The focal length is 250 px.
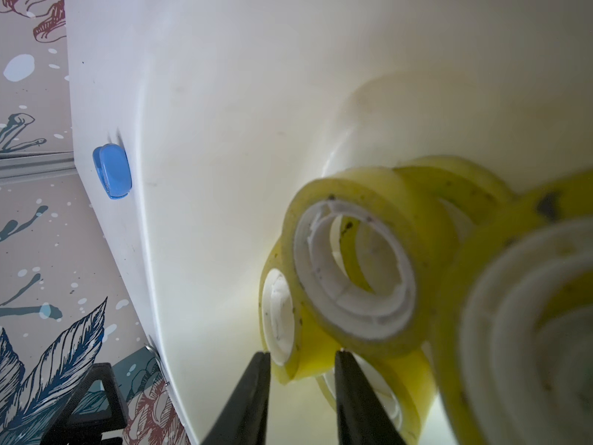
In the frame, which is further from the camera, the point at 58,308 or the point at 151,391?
the point at 151,391

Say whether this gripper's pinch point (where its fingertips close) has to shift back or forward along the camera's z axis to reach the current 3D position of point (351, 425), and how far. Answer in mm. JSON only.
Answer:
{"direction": "back", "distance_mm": 29}

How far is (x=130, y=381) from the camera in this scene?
0.60 metres

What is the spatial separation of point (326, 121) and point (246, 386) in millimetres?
85

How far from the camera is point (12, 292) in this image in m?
0.52

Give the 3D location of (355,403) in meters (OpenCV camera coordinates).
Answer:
(0.016, 0.046, 0.069)

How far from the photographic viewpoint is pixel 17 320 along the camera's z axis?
0.52 metres

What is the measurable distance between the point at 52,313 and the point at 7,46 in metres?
0.48

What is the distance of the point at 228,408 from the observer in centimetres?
6.7

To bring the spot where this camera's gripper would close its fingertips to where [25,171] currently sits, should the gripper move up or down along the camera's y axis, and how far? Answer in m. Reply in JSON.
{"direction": "up", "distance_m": 0.157}

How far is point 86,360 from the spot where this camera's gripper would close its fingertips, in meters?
0.71

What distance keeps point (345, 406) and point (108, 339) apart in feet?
2.38

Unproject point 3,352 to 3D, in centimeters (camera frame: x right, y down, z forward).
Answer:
(-57.6, 23.6, 49.8)

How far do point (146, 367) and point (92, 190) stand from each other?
0.41 m

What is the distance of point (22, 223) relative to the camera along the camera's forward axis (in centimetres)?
55.3

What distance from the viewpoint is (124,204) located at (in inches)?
14.30

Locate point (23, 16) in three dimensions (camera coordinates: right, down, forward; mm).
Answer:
(-357, -251, 327)

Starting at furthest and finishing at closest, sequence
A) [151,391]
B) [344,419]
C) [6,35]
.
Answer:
[151,391]
[6,35]
[344,419]

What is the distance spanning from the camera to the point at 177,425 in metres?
0.63

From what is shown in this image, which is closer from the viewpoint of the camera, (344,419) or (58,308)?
(344,419)

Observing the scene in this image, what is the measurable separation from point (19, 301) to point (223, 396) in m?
0.68

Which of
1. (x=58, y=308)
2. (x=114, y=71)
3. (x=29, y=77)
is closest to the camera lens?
(x=114, y=71)

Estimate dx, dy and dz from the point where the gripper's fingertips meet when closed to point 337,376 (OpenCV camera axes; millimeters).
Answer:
(12, 0, -9)

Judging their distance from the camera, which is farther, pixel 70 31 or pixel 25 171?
pixel 25 171

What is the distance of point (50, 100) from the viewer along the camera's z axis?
45.6cm

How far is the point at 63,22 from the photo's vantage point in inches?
13.65

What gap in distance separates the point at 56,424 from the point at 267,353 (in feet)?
0.94
